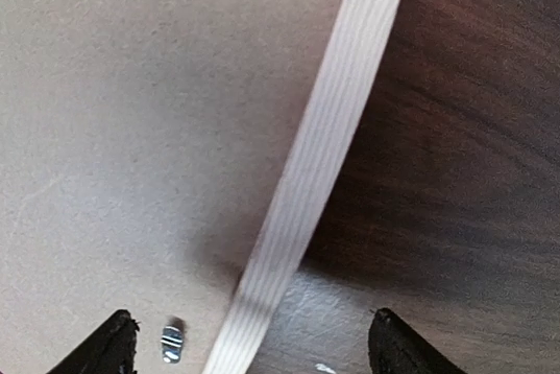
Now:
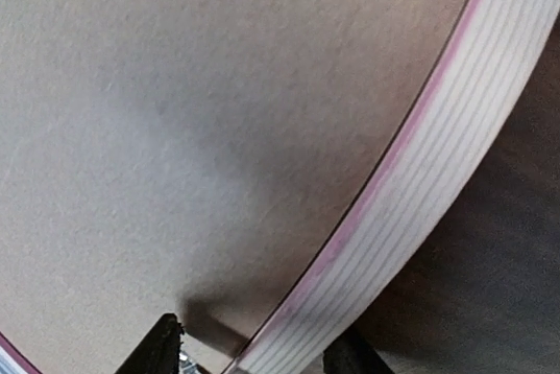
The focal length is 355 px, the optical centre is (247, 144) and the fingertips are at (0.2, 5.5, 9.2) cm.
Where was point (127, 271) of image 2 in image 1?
[122, 287]
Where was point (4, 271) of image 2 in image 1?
[14, 314]
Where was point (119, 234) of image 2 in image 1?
[112, 257]
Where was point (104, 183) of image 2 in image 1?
[98, 219]
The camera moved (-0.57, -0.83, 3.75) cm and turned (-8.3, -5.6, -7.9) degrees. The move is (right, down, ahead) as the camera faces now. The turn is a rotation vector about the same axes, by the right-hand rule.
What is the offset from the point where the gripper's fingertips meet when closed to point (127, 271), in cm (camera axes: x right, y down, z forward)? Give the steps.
Same point in image 1: (122, 287)
Lens distortion: too large to triangulate
Depth by eye ≈ 10.2 cm
Right of the camera ≈ -3.7 cm
Down from the camera ≈ 4.0 cm
Offset = (right, down, depth) - fingertips = (-3.7, 4.0, 10.2) - (0.2, 5.5, 9.2) = (-3.9, -1.5, 1.0) cm
Between the fingers? maybe
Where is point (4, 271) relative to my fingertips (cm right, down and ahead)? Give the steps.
Same point in image 1: (14, 314)
Lens distortion: too large to triangulate
Depth by eye ≈ 13.4 cm
Right of the camera ≈ -11.6 cm
Down from the camera ≈ 6.0 cm
Offset = (right, down, depth) - fingertips = (-11.6, 6.0, 13.4) - (0.2, 5.5, 9.2) = (-11.8, 0.5, 4.2) cm
Between the fingers? no
